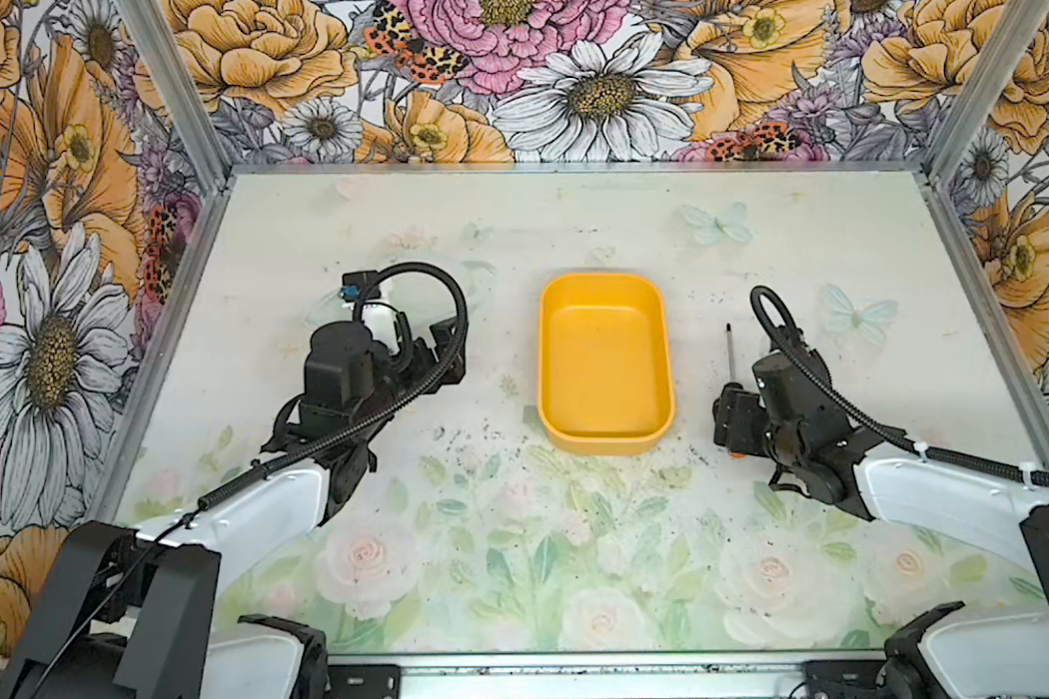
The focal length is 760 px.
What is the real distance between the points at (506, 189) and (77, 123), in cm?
58.9
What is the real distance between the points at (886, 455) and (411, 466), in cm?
53.9
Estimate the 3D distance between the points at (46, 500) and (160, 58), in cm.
59.3
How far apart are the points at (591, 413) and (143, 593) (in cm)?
57.5
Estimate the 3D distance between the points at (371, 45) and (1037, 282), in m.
0.994
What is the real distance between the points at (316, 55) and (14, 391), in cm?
57.4
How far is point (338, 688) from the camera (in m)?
0.759
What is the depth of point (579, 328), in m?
1.044
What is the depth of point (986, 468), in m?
0.553
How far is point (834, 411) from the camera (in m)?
0.725
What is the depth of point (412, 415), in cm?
95.6
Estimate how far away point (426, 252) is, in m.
1.140
